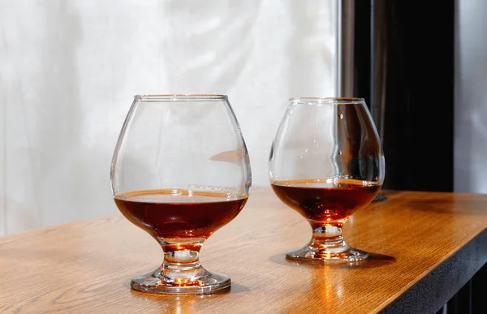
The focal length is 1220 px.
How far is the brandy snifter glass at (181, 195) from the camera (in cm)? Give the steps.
Endpoints: (181, 94), (181, 294)
Real size ≈ 12.8 cm
Apparent size = 294 - 94 = 200 px
Depth = focal length * real size / apparent size = 1220 * 12.8 / 200 = 78.1 cm
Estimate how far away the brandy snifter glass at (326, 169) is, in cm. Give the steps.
Endpoints: (326, 98), (326, 261)
Real size ≈ 12.3 cm
Apparent size = 261 - 98 = 163 px
Depth = focal length * real size / apparent size = 1220 * 12.3 / 163 = 92.1 cm
